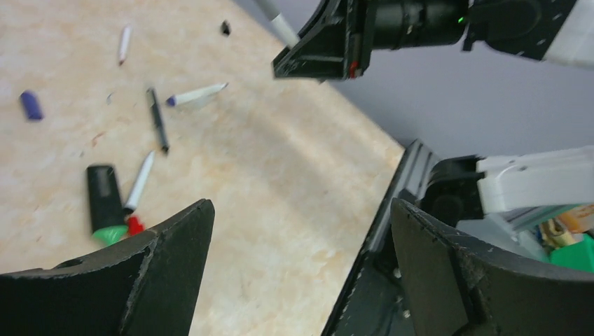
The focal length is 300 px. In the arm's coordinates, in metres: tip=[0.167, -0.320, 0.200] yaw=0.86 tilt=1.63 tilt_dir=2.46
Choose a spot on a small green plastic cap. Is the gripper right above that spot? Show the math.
Small green plastic cap: at (108, 234)
Where the gripper would land: (204, 320)
Error right in the image ≈ -0.101 m
Error up in the image ≈ 0.049 m
Image right, in the arm's axes = (cos(yaw), sin(yaw)) = (cos(0.86), sin(0.86)) = (0.652, 0.758)
Image up, in the arm's axes = (-sin(yaw), cos(yaw)) = (-0.758, 0.652)
Move = error right · image right + error up · image up = -0.101 · (0.652, 0.758) + 0.049 · (-0.758, 0.652) = (-0.103, -0.045) m
Target = tip + move = (0.167, -0.320) + (-0.103, -0.045) = (0.064, -0.365) m
Length of the move = √((-0.103)² + (-0.045)²) = 0.112 m
Lined up (within 0.02 m)? 0.112 ≥ 0.02, so no
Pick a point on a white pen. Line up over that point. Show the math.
White pen: at (130, 206)
Where the gripper would land: (204, 320)
Error right in the image ≈ -0.095 m
Error up in the image ≈ 0.086 m
Image right, in the arm's axes = (cos(yaw), sin(yaw)) = (cos(0.86), sin(0.86)) = (0.652, 0.758)
Image up, in the arm's axes = (-sin(yaw), cos(yaw)) = (-0.758, 0.652)
Move = error right · image right + error up · image up = -0.095 · (0.652, 0.758) + 0.086 · (-0.758, 0.652) = (-0.127, -0.016) m
Target = tip + move = (0.167, -0.320) + (-0.127, -0.016) = (0.040, -0.336) m
Length of the move = √((-0.127)² + (-0.016)²) = 0.128 m
Lined up before moving (within 0.02 m)? 0.128 ≥ 0.02, so no
